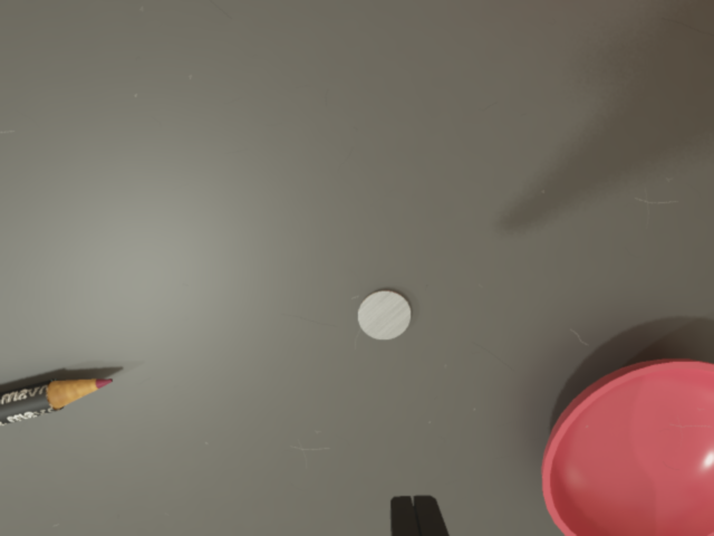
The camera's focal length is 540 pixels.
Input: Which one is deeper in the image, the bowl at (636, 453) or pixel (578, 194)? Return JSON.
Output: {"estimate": "bowl at (636, 453)"}
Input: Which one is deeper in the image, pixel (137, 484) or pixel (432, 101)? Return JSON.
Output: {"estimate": "pixel (137, 484)"}
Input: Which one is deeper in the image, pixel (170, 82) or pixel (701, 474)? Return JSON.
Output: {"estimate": "pixel (701, 474)"}
